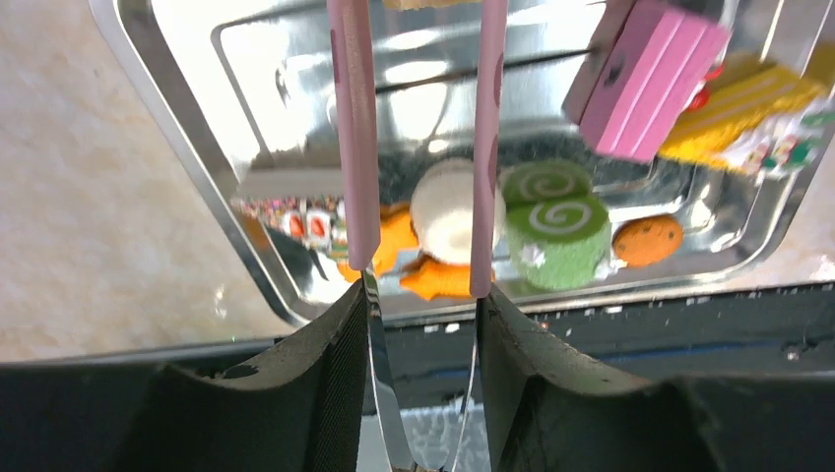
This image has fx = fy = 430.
If paper is unrolled rightward across the image from beyond both, which of the orange cookie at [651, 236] or the white round pastry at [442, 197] vanishes under it first?
[a] the white round pastry
[b] the orange cookie
-> a
Does a rightward nudge carry the green swirl roll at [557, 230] toward the centre or away from the centre of the image?
[a] away from the centre
[b] toward the centre
-> a
With a horizontal ruler's zero at the left edge of the photo, which has the larger reading, the orange cookie or the white round pastry?
[a] the white round pastry
[b] the orange cookie
-> b
